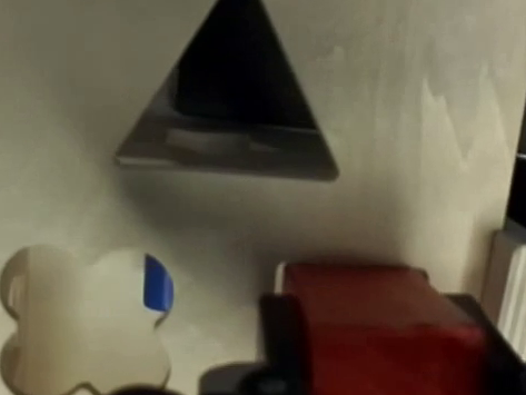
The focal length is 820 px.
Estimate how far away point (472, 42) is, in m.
0.165
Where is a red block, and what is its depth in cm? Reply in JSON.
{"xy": [394, 341], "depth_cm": 14.2}
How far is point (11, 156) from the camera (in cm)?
16.4
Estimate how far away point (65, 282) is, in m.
0.178
